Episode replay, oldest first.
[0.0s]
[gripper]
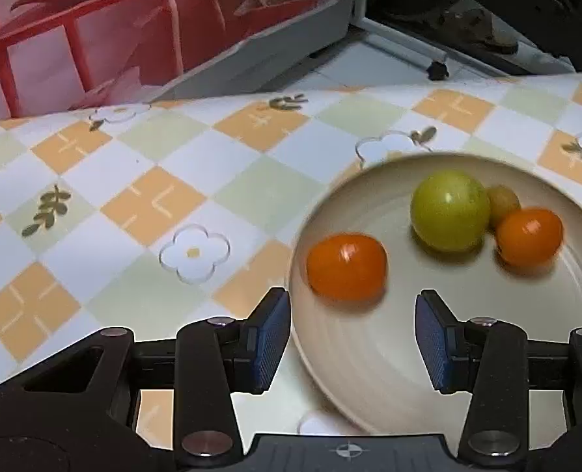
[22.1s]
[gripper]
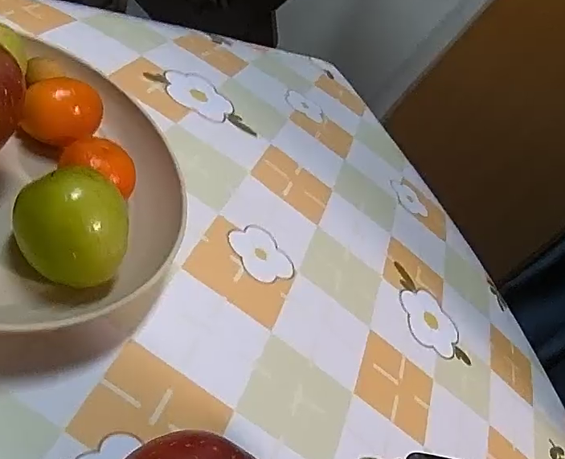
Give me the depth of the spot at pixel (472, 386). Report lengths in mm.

389

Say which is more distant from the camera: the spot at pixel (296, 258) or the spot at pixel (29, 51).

spot at pixel (296, 258)

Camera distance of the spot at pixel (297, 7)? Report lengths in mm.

1416

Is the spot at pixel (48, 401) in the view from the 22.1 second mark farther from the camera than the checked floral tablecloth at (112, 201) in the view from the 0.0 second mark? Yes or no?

No.

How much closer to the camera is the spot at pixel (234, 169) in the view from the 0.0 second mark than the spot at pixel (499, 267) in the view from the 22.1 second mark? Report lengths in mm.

589

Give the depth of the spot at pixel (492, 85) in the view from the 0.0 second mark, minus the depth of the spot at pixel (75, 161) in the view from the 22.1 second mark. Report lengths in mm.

149

